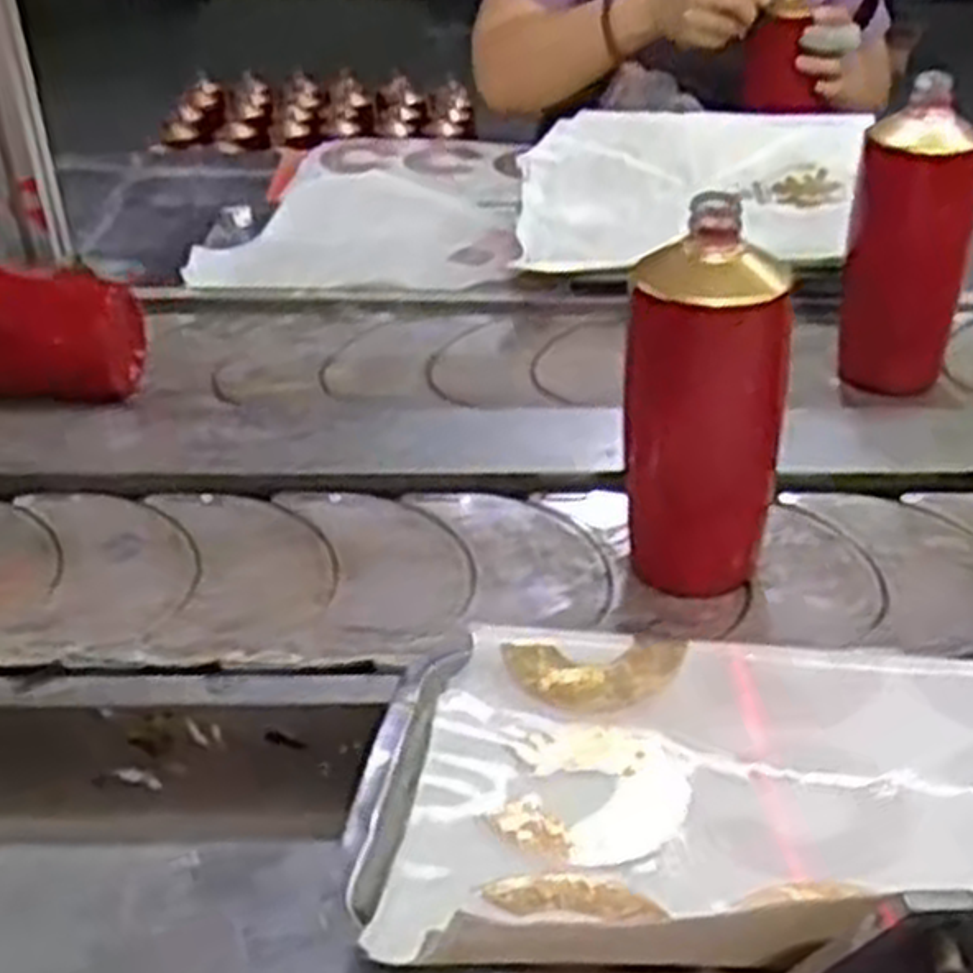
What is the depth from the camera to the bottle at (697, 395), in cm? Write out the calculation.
Edges: (718, 191), (692, 599)
Physical size across the view ≈ 21.4 cm
Size in the image = √((718 - 692)² + (599 - 191)²) = 409 px
Focal length ≈ 1310 px
Distance = focal length · physical size / size in the image = 1310 · 21.4 / 409 = 68.5 cm
